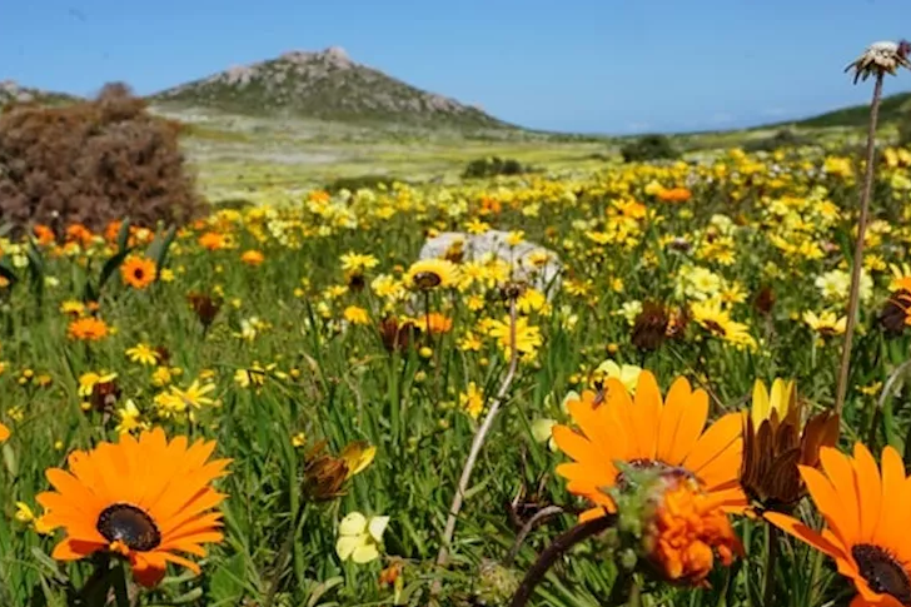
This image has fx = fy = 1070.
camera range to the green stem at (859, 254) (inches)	13.5
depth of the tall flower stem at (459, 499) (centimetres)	36.5
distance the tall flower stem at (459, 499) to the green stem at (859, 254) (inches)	6.0
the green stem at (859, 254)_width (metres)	0.002
